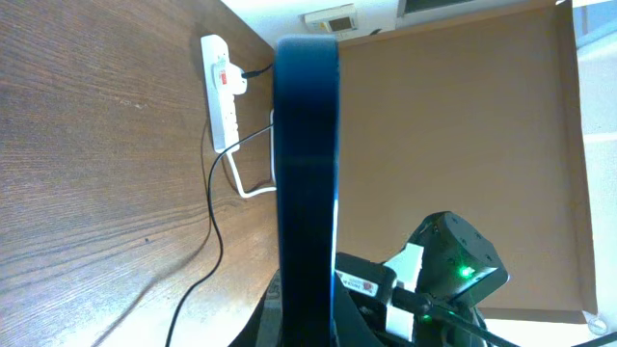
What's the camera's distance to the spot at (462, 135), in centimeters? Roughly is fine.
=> Roughly 88 cm
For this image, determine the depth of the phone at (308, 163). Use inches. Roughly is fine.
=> Roughly 2 in
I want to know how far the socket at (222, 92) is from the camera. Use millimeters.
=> Roughly 545 mm
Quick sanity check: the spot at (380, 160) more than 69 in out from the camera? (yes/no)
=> No
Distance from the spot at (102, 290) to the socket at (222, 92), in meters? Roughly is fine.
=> Roughly 0.35 m
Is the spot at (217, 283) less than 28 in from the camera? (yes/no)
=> Yes
